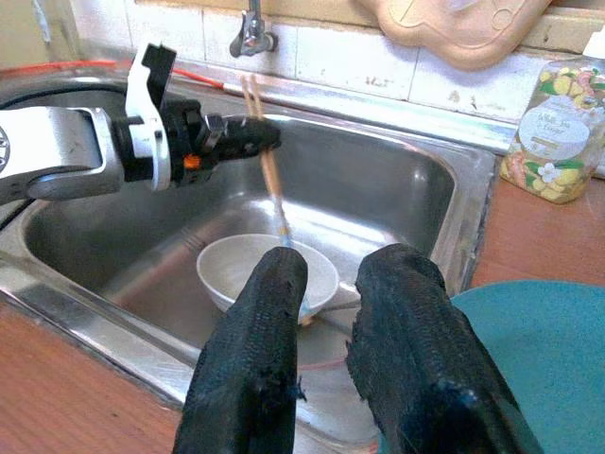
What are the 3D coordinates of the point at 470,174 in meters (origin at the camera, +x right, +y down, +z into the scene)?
(0.187, -0.052, 0.414)

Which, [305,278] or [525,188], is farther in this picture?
[525,188]

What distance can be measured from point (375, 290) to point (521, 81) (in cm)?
49.6

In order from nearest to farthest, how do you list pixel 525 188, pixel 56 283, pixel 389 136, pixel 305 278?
pixel 305 278 < pixel 56 283 < pixel 525 188 < pixel 389 136

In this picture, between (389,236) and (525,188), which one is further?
(389,236)

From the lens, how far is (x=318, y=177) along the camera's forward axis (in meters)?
0.555

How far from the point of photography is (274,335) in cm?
6.7

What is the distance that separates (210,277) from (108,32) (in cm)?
62.7

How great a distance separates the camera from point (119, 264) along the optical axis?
1.491 feet

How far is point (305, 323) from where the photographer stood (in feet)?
1.413

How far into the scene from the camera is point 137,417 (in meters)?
0.178

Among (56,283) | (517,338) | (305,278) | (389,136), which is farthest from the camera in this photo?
(389,136)

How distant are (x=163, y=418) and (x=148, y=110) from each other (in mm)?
209

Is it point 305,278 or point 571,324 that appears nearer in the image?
point 305,278

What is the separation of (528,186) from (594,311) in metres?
0.219

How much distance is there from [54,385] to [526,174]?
0.432 meters

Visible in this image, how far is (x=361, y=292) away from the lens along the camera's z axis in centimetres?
9.4

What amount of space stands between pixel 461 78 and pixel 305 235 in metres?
0.296

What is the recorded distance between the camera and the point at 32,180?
23.9 cm

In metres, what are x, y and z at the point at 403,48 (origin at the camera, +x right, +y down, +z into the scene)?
(0.142, -0.237, 0.518)

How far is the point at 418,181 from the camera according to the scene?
464 millimetres

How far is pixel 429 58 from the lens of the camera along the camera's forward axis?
50.5 cm

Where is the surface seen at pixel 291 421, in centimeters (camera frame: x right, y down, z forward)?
(-0.1, 3.4, 6.5)
